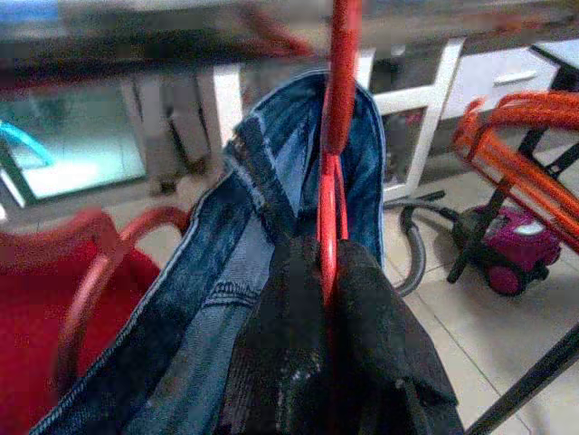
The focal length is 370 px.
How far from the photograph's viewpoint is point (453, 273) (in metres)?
1.018

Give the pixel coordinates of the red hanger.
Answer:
(337, 136)

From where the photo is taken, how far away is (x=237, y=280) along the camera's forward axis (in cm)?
17.5

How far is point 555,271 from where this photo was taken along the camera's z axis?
1068 mm

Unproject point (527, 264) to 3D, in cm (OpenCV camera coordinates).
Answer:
(60.4, 11.3, 93.0)

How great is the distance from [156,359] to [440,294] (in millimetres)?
1003

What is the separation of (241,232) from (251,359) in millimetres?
122

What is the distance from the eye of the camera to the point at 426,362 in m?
0.059

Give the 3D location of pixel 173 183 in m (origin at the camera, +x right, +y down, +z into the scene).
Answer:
(-0.406, -0.123, 1.237)

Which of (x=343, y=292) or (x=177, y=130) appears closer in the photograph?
(x=343, y=292)

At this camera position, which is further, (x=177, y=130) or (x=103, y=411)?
(x=177, y=130)

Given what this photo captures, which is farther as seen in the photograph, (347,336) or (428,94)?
(428,94)

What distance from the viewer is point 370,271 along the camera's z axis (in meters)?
0.073

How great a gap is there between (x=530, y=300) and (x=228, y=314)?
1091 millimetres

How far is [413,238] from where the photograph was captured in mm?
1141

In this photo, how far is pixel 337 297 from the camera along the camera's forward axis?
72mm

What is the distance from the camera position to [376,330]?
0.060m

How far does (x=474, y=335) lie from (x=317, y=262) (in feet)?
3.287
